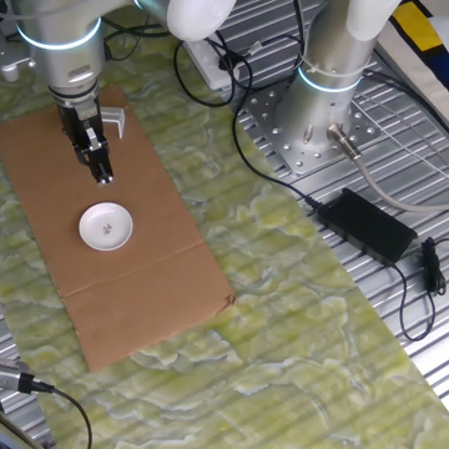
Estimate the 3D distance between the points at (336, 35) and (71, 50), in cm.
49.8
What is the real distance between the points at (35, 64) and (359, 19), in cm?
52.3
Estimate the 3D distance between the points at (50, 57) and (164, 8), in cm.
16.9
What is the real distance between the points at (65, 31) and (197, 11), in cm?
15.8
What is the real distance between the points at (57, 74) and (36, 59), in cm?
3.1
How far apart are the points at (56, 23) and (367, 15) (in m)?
0.521
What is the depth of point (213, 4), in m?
0.640
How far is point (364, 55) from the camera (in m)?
1.026
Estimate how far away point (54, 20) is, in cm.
65.2
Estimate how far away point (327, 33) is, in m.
0.992
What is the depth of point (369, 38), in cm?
98.6
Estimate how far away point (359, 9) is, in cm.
90.0
